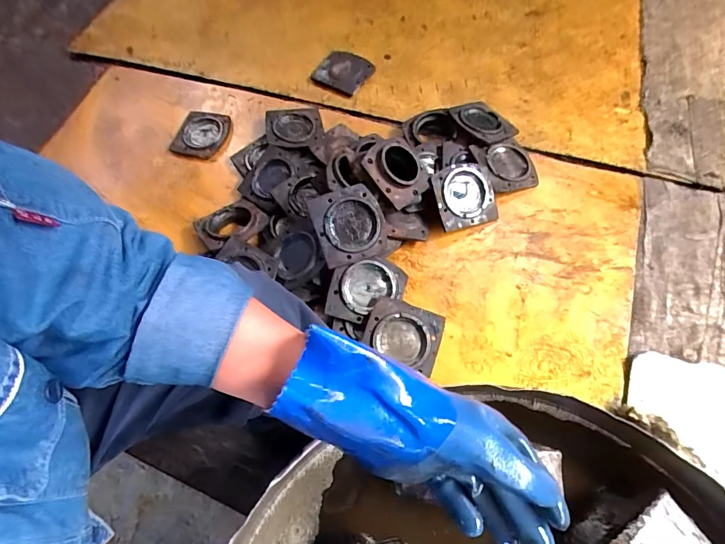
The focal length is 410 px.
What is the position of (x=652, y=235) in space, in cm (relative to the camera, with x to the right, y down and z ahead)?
(71.8, -9.1, 101.4)

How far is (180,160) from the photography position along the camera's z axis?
4.568 ft

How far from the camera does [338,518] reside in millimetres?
461

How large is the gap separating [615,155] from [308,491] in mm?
1204

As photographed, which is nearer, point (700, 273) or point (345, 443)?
point (345, 443)

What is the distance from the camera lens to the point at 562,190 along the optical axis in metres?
1.114

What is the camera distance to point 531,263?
3.262 ft

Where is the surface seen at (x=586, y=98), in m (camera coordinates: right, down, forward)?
(0.744, -0.577, 1.361)

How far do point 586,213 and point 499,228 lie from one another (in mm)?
231

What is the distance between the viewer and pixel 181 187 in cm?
131.0

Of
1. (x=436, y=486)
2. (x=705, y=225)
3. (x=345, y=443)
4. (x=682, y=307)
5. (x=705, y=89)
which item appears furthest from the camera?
(x=705, y=89)

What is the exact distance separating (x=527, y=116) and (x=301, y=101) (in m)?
0.865

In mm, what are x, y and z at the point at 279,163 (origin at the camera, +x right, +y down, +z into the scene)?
(-253, -330, 1243)

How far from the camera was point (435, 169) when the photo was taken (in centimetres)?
116.8

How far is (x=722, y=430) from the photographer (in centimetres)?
78.2

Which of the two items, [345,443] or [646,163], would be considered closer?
[345,443]

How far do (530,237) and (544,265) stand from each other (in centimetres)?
9.1

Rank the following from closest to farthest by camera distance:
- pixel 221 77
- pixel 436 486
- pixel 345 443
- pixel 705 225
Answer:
1. pixel 345 443
2. pixel 436 486
3. pixel 705 225
4. pixel 221 77

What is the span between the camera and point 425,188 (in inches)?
41.85

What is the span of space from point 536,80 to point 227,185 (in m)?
1.109

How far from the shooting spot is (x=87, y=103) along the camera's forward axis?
1.596 metres

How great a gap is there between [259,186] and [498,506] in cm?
104.1

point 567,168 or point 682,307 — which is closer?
point 682,307
